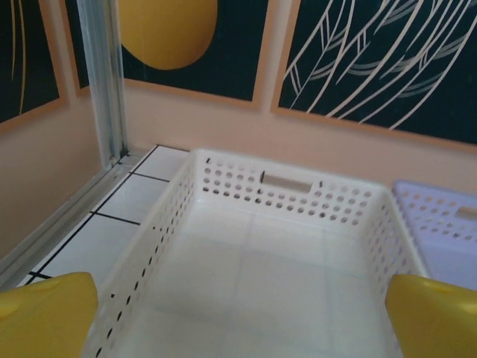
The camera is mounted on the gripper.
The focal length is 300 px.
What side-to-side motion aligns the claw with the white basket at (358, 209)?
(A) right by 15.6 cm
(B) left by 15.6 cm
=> A
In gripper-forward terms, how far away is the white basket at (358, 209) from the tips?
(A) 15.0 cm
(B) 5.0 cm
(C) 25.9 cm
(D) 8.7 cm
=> C
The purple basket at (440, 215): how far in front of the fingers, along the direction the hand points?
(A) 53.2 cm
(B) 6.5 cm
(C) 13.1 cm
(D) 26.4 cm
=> D
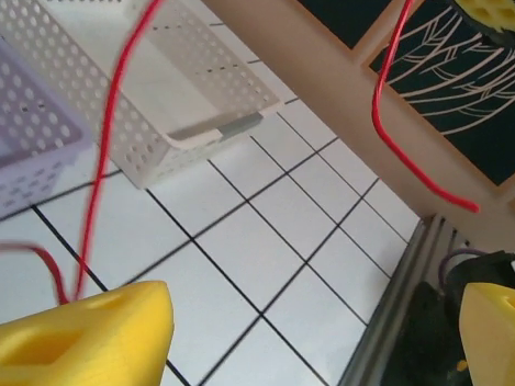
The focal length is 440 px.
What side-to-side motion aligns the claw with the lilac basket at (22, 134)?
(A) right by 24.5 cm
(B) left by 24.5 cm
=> B
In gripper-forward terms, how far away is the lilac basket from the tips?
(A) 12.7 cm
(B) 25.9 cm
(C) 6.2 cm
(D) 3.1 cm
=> B
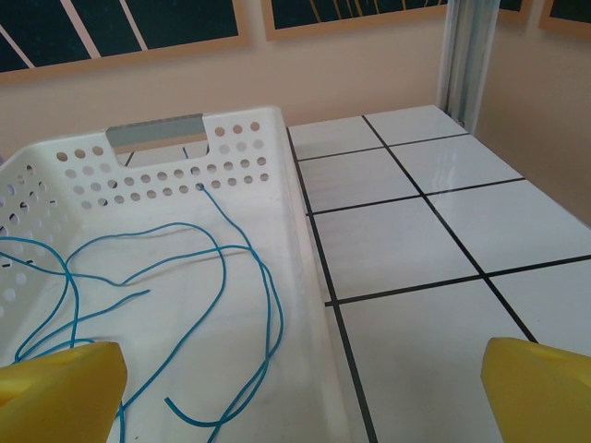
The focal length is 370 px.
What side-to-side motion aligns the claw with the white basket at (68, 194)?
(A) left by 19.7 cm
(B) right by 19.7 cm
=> A
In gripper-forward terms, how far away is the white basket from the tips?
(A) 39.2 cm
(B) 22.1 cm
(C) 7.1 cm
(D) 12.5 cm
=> B
